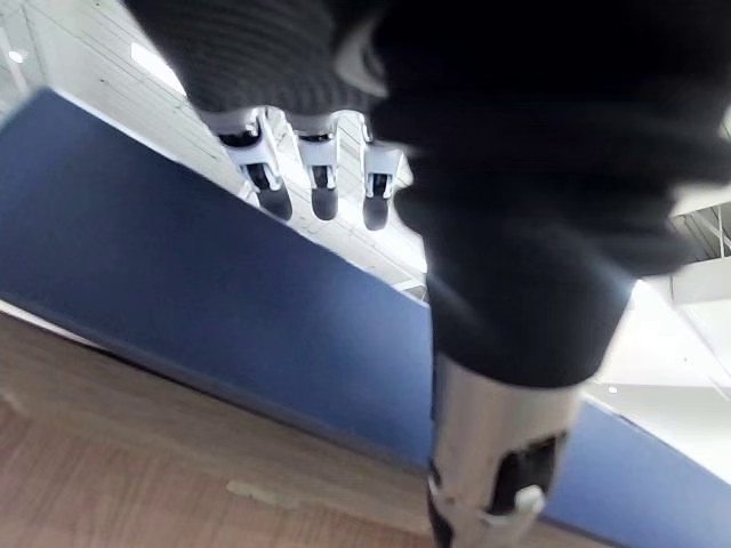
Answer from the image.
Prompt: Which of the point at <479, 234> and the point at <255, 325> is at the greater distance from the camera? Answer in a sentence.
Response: Between the point at <479, 234> and the point at <255, 325>, the greater distance from the camera belongs to the point at <255, 325>.

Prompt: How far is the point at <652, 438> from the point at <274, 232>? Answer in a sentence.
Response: Going straight from the point at <652, 438> to the point at <274, 232> covers 0.171 m.

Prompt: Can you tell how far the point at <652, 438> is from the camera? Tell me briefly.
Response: The point at <652, 438> sits 0.143 m from the camera.

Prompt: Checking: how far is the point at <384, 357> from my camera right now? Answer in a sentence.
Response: The point at <384, 357> has a depth from the camera of 0.099 m.

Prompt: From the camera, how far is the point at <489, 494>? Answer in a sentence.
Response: The point at <489, 494> has a depth from the camera of 0.074 m.

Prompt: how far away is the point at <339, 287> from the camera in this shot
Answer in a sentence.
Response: Looking through the camera, the point at <339, 287> is about 0.097 m away.

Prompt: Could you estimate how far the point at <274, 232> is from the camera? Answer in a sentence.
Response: Measured from the camera, the point at <274, 232> is 0.091 m away.

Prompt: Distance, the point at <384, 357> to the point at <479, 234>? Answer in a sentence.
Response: The distance from the point at <384, 357> to the point at <479, 234> is 0.057 m.

